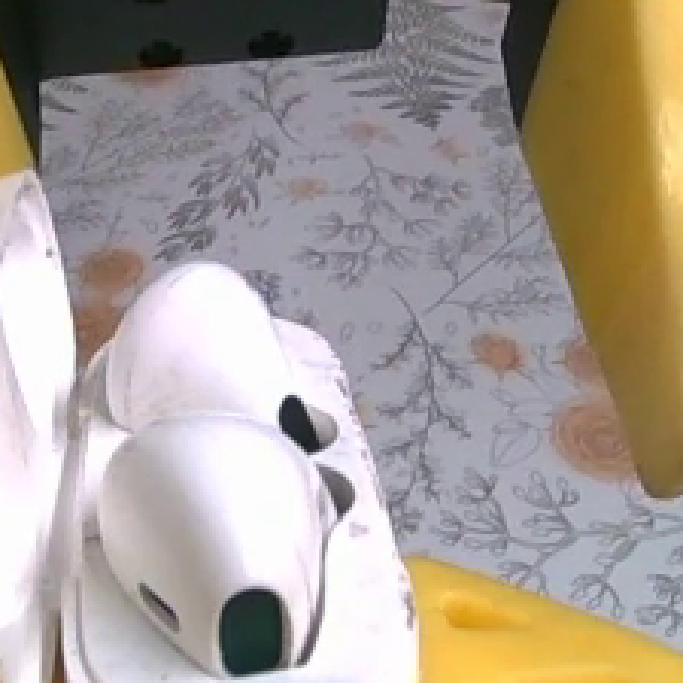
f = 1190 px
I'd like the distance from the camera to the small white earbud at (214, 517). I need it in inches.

2.5 inches

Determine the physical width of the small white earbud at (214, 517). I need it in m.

0.013 meters

